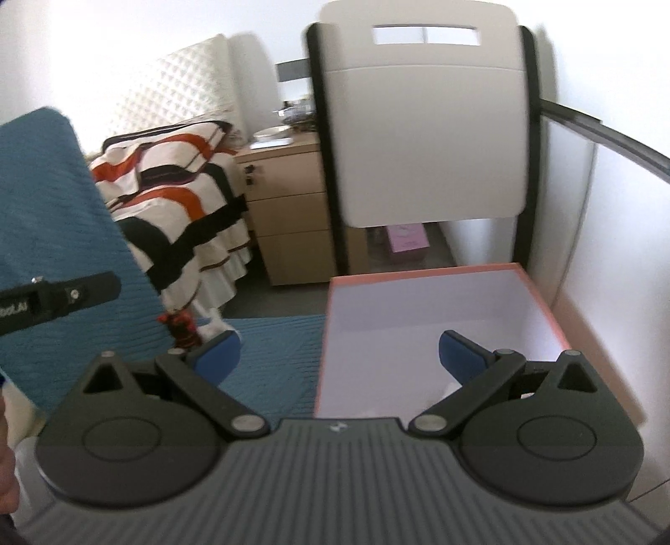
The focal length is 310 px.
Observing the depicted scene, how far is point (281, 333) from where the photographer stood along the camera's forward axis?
54.2cm

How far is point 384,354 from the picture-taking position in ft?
1.563

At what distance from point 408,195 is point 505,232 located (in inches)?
14.33

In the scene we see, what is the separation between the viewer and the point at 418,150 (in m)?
0.402

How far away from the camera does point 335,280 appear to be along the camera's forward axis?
1.528 feet

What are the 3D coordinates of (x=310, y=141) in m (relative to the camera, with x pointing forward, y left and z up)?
(0.936, 0.098, 0.383)

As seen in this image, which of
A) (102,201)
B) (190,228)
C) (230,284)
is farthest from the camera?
(230,284)

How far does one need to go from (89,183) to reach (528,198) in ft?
2.446

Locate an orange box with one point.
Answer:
(540, 293)

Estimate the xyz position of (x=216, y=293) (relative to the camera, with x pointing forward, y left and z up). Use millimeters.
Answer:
(907, 386, -95)

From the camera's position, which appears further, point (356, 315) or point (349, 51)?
point (356, 315)

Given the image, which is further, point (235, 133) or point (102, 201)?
point (235, 133)

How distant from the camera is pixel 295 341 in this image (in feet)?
1.705

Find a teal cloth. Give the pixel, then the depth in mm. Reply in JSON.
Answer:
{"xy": [276, 356], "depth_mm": 498}

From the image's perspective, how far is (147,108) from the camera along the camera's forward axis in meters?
1.091

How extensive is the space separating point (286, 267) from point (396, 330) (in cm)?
75.3

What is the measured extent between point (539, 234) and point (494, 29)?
12.97 inches

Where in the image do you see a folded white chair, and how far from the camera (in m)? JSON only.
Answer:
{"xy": [423, 138], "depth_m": 0.394}

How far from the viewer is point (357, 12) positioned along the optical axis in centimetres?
31.5

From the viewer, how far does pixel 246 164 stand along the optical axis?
95.4 centimetres
